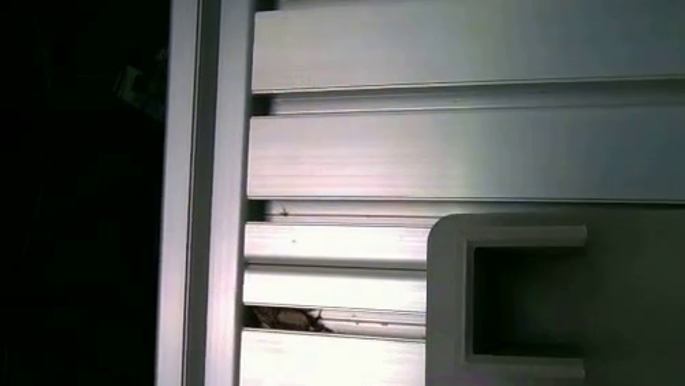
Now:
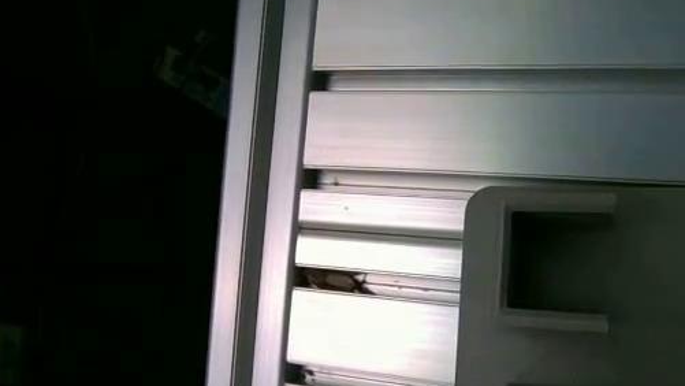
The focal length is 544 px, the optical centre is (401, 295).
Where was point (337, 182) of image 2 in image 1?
[286, 212]
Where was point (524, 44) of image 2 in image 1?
[481, 58]
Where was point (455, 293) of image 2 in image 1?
[421, 327]
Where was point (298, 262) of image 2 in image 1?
[246, 300]
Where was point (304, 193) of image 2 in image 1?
[249, 226]
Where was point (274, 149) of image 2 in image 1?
[216, 178]
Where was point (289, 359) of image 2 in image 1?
out of view
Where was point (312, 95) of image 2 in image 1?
[253, 120]
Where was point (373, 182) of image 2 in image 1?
[326, 210]
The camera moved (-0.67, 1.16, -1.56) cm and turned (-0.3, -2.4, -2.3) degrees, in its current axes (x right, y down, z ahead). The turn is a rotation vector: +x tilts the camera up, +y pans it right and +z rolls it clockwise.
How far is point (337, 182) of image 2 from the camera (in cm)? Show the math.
In image 1: (286, 212)
Lens distortion: small
Corrected for the turn = (286, 212) rotated by (0.3, 2.4, 2.3) degrees = (313, 206)
Shift in x = 313 - 337 = -24 px
Pixels from centre = 313 - 401 = -88 px
Depth = (focal length · move right - pixels from centre · move ahead) / shift = (544 · (-0.67) - (-88) · (-1.56)) / (-24) = (-364.48 - 137.28) / (-24) = -501.76 / (-24) = 20.9 cm
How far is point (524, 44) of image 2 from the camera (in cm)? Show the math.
In image 1: (481, 58)
Lens distortion: small
Corrected for the turn = (481, 58) rotated by (0.3, 2.4, 2.3) degrees = (514, 57)
Shift in y = 57 - 44 = 13 px
Pixels from centre = 57 - 295 = -238 px
Depth = (focal length · move down - pixels from centre · move ahead) / shift = (544 · 1.16 - (-238) · (-1.56)) / 13 = (631.04 - 371.28) / 13 = 259.76 / 13 = 20.0 cm
